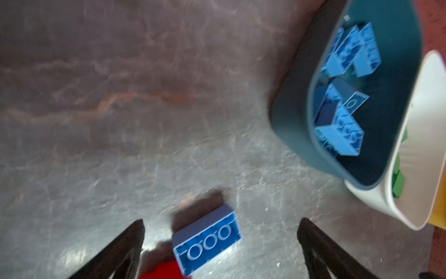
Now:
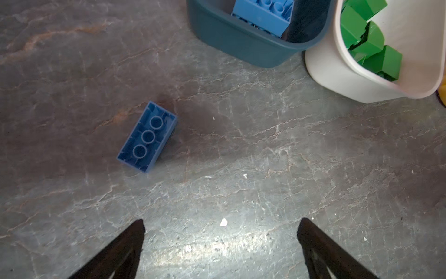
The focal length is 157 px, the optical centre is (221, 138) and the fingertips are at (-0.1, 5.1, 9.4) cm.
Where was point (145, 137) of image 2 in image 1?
[207, 242]
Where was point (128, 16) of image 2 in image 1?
[216, 91]
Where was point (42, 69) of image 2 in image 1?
[114, 138]
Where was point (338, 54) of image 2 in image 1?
[384, 194]
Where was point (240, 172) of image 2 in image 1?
[275, 261]
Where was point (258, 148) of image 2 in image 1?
[293, 239]
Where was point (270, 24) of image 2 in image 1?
[341, 148]
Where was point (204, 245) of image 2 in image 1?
out of view
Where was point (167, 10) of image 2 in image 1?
[252, 93]
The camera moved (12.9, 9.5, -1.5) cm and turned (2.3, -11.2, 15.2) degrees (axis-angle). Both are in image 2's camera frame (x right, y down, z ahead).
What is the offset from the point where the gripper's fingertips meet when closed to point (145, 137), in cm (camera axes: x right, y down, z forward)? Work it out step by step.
Same point in image 1: (207, 242)
Lens distortion: small
With the camera's turn undone = (207, 242) rotated by (-2.3, 11.2, -15.2) degrees = (268, 249)
Disparity in x = 268 - 145 = 123 px
Pixels from centre = 268 - 221 = 47 px
Depth = (focal length * move right - pixels from centre * move ahead) / disparity = (157 * 12.9 - 47 * (-1.5)) / 123 = (2025.3 - (-70.5)) / 123 = 2095.8 / 123 = 17.0 cm
Right of the camera = (x - centre x) * depth / focal length = (145 - 221) * 17.0 / 157 = -8.2 cm
Down from the camera = (y - centre y) * depth / focal length = (137 - 138) * 17.0 / 157 = -0.1 cm
From the fingertips = (right, down, depth) - fingertips = (-8.2, -0.1, 17.0) - (-0.1, 5.1, 9.4) = (-8.1, -5.2, 7.6) cm
Would the fingertips close on that exact spot? no
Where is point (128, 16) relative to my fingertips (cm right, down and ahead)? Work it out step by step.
Same point in image 1: (216, 91)
Lens distortion: small
With the camera's turn undone = (216, 91) rotated by (-2.3, 11.2, -15.2) degrees = (235, 96)
Disparity in x = 235 - 128 = 107 px
Pixels from centre = 235 - 221 = 14 px
Depth = (focal length * move right - pixels from centre * move ahead) / disparity = (157 * 12.9 - 14 * (-1.5)) / 107 = (2025.3 - (-21)) / 107 = 2046.3 / 107 = 19.1 cm
Right of the camera ~ -11.3 cm
Down from the camera ~ -13.9 cm
From the fingertips = (right, down, depth) - fingertips = (-11.3, -13.9, 19.1) - (-0.1, 5.1, 9.4) = (-11.2, -19.0, 9.7) cm
Would the fingertips close on that exact spot? no
